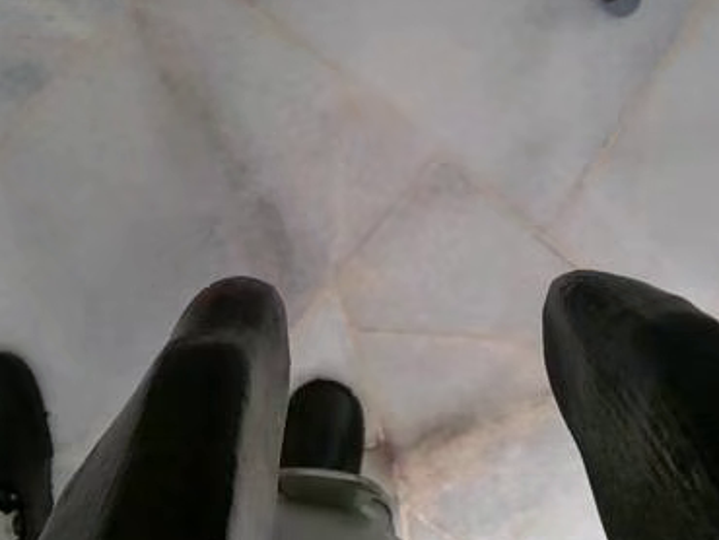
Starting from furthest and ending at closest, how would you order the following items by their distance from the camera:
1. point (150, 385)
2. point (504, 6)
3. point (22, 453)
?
point (504, 6), point (22, 453), point (150, 385)

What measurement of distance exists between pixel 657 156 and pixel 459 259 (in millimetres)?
189

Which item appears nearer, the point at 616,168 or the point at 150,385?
the point at 150,385

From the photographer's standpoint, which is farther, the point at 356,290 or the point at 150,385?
the point at 356,290

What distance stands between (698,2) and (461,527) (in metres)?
0.487

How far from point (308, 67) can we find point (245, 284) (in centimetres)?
60.0

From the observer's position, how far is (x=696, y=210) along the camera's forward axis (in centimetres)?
66.6

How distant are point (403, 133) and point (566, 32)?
0.166 meters

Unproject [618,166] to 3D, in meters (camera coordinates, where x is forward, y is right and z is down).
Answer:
(0.669, 0.219, -0.088)

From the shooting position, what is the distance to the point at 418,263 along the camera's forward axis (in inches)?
26.15

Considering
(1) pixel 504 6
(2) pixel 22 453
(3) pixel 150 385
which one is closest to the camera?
(3) pixel 150 385

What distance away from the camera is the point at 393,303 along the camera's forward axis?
2.170 ft

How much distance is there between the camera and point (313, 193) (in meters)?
0.671

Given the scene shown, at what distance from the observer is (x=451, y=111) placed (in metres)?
0.674

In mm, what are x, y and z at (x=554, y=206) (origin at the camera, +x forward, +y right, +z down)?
(666, 164, -54)

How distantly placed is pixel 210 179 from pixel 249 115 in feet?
0.214

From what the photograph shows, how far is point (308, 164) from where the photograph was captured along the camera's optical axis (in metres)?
0.673

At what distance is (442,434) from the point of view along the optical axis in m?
0.651

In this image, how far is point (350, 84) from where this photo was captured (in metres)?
0.678

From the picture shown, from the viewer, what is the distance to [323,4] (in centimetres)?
68.4

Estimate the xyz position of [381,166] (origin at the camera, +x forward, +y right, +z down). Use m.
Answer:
(0.672, 0.019, -0.089)

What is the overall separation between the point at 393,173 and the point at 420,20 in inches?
5.42

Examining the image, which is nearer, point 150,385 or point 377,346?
point 150,385
